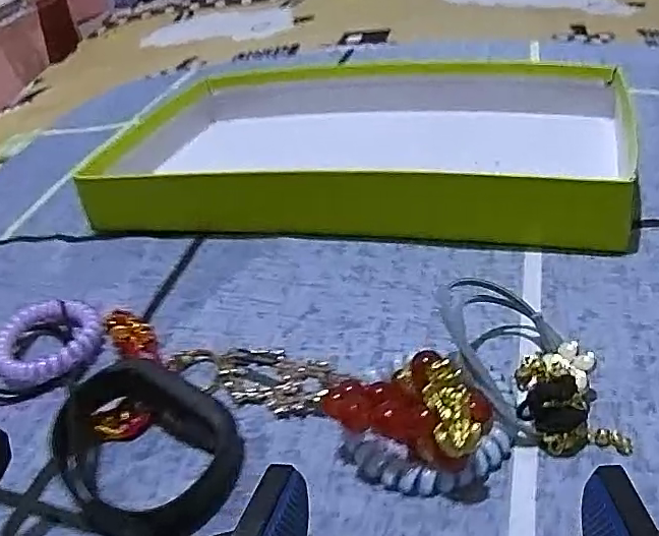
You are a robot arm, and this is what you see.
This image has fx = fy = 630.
Depth comparison of pixel x=64, y=27 and pixel x=261, y=409: the farther is pixel x=64, y=27.
The z-distance from the camera to pixel x=157, y=132 is 38.6 cm.
Pixel x=247, y=249 is at a depth of 28.4 cm.
Going straight from pixel x=157, y=132 to pixel x=438, y=155 covers 18.0 cm.
The image puts pixel x=99, y=158 at a depth of 33.9 cm.
Measured from the camera, pixel x=552, y=99 is 35.1 cm away.
